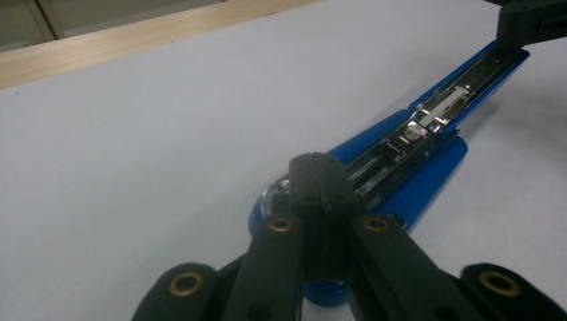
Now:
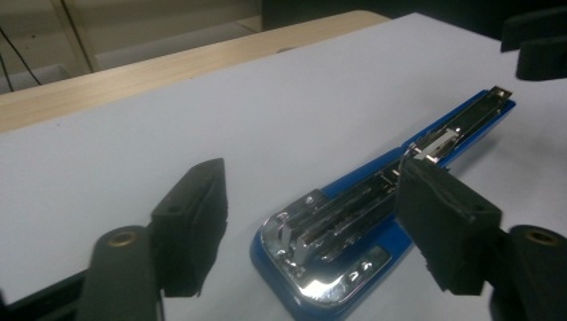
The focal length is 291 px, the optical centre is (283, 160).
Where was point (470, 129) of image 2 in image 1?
[481, 85]
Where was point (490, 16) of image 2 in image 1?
out of view
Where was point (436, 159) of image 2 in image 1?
[446, 121]
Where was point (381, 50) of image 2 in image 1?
[375, 12]
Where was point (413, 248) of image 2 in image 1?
[425, 213]
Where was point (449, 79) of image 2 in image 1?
[448, 41]
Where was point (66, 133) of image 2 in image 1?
[27, 103]
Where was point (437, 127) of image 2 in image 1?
[445, 86]
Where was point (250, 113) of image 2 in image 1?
[239, 77]
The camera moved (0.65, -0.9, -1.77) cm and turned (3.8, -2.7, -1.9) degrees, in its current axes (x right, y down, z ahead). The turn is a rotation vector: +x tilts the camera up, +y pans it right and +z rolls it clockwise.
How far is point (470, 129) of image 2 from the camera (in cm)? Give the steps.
In image 1: (481, 85)
Lens distortion: small
Corrected for the turn = (481, 85) rotated by (-3.8, 2.7, 1.9) degrees = (501, 110)
Parallax in x = 501 - 470 = 31 px
Pixels from centre = 501 - 283 = 218 px
Depth = (focal length * move right - pixels from centre * move ahead) / parallax = (291 * 0.65 - 218 * (-1.77)) / 31 = (189.15 - (-385.86)) / 31 = 575.01 / 31 = 18.5 cm
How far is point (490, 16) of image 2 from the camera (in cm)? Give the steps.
In image 1: out of view, so can't triangulate
Depth by eye: about 54.3 cm
